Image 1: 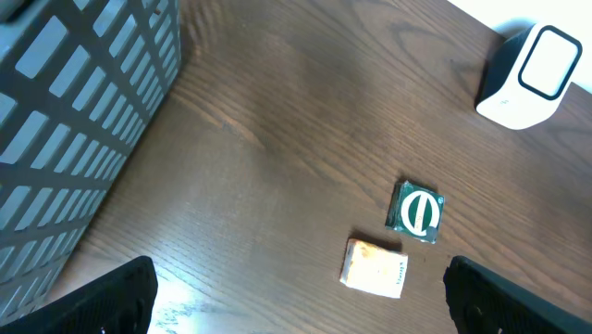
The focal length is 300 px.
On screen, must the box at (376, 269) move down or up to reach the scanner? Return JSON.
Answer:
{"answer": "up"}
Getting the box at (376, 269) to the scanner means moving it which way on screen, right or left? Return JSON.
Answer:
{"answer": "right"}
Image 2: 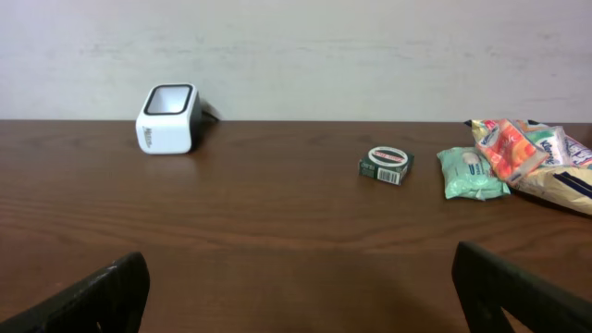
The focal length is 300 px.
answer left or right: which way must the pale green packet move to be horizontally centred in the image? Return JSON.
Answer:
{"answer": "left"}
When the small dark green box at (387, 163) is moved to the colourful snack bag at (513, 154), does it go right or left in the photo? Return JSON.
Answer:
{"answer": "right"}
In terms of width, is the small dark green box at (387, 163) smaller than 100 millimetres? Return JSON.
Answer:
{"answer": true}
